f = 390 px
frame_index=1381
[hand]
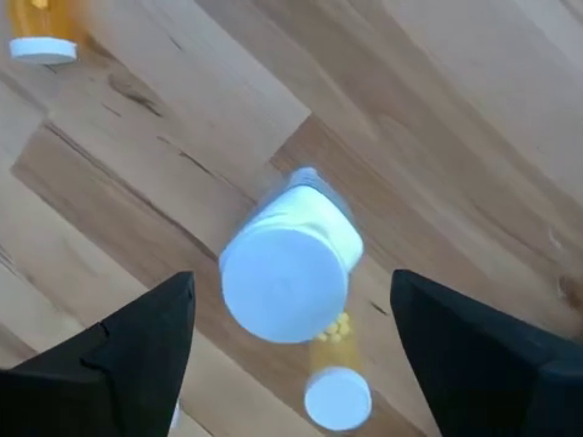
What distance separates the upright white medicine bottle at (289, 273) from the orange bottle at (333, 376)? 2.7 inches
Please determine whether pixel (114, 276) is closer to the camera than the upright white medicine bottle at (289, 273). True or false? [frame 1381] False
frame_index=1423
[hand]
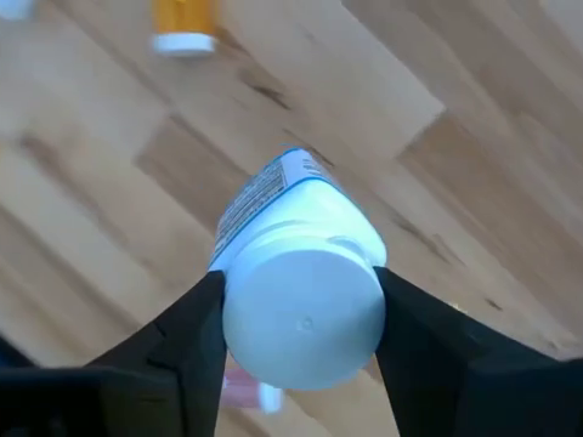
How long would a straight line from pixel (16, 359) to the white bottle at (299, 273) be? 12.0 inches
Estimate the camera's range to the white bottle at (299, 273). 3.4 inches
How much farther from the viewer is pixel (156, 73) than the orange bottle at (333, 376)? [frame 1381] 1.2 inches
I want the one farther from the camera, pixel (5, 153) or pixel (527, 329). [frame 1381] Pixel (5, 153)
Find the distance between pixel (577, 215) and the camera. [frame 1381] 7.9 inches
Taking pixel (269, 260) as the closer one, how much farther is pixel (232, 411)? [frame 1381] 5.0 inches
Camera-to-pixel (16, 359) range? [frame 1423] 11.1 inches
